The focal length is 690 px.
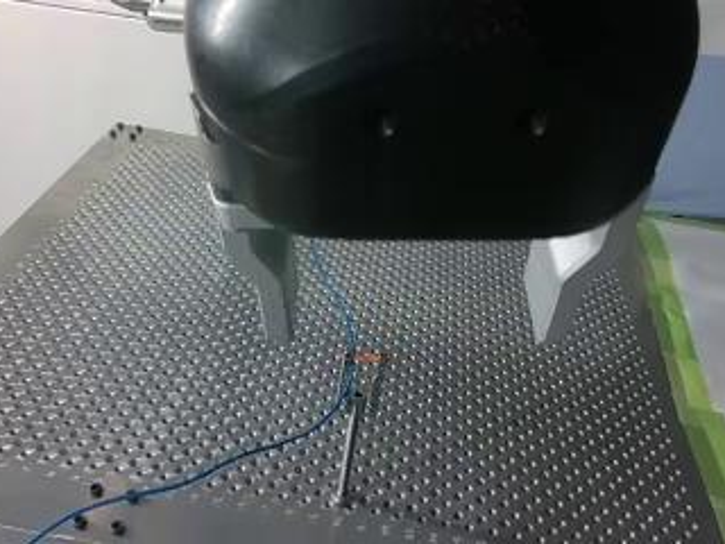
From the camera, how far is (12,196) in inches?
71.18

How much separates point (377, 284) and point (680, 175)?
591 mm

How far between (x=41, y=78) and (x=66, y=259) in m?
0.984

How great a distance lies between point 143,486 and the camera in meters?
0.568

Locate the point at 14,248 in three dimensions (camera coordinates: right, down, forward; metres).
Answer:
(-0.408, -0.028, 0.813)

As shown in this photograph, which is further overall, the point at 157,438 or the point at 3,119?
the point at 3,119

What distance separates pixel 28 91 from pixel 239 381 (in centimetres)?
126.8

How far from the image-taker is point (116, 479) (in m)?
0.570

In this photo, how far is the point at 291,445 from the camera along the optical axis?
0.621 meters

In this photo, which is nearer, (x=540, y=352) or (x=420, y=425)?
(x=420, y=425)

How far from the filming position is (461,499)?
0.594 meters

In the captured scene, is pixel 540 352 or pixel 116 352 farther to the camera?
pixel 540 352

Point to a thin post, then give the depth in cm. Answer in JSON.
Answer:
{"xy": [352, 436], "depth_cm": 54.2}

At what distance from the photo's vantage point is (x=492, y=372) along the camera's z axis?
0.734 m

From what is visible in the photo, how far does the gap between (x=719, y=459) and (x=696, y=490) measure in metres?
0.058

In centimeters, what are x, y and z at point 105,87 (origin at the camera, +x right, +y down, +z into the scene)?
(-59.0, -42.3, 160.0)

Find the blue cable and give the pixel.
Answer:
(352,334)

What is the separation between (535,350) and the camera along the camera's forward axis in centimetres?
77.3

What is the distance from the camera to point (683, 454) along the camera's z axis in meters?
0.669
